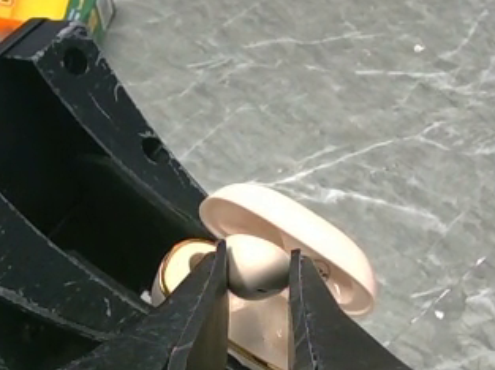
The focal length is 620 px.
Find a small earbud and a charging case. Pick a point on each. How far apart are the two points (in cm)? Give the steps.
Small earbud: at (256, 263), depth ≈ 14.2 cm
Charging case: at (242, 207), depth ≈ 16.3 cm
Gap across the image ≈ 1.3 cm
Depth gap = 16.3 - 14.2 = 2.1 cm
Distance = sqrt(gap across the image^2 + depth gap^2) = sqrt(1.3^2 + 2.1^2) = 2.5 cm
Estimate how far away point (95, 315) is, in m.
0.154
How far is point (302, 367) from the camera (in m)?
0.082
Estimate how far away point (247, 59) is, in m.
0.561
